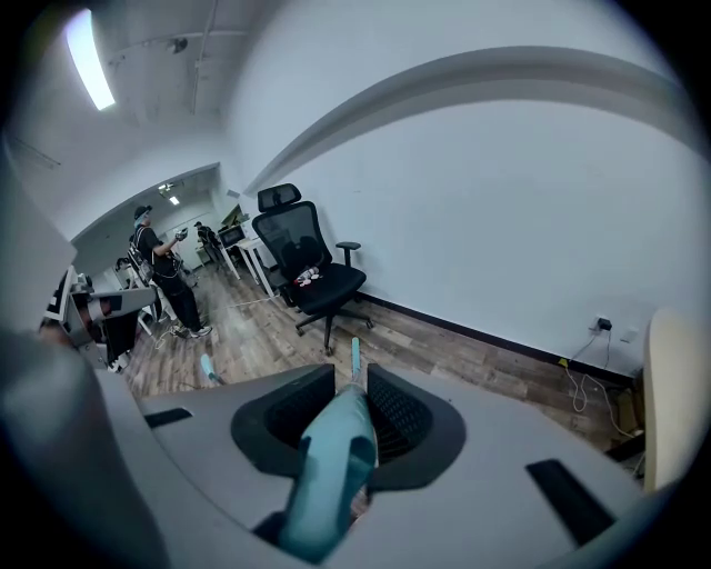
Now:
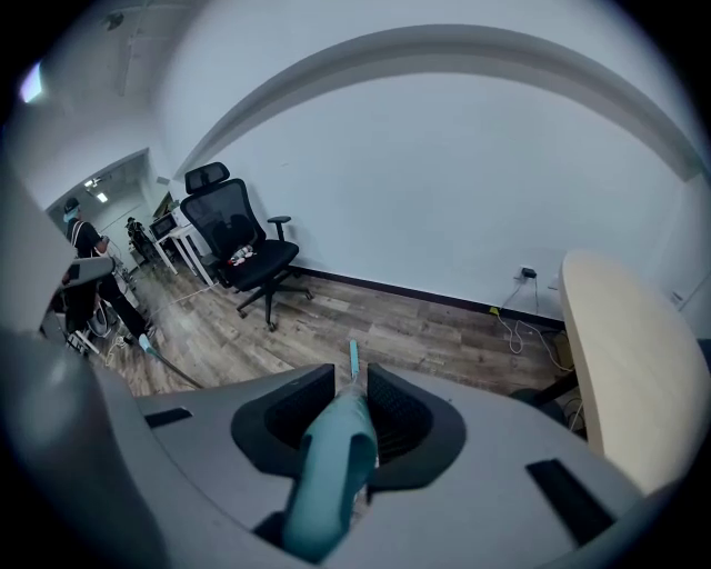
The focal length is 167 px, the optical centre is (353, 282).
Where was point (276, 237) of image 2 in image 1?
[342, 261]
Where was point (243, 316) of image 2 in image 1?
[301, 334]
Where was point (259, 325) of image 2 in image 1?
[316, 346]
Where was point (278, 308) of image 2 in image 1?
[336, 332]
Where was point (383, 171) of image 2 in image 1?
[466, 206]
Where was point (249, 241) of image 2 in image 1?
[315, 263]
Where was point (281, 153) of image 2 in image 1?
[355, 180]
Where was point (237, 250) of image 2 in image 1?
[303, 271]
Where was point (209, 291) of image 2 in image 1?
[269, 302]
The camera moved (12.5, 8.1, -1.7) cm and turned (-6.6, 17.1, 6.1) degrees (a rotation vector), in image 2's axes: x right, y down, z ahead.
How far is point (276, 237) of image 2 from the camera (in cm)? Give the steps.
In image 1: (342, 261)
Lens distortion: small
Corrected for the turn = (342, 261) rotated by (6.6, -17.1, -6.1) degrees = (285, 243)
Shift in x = 285 − 276 = 9 px, too small to triangulate
Estimated depth ≈ 150.1 cm
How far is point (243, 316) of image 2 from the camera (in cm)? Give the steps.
In image 1: (301, 334)
Lens distortion: too large to triangulate
Estimated depth ≈ 129.5 cm
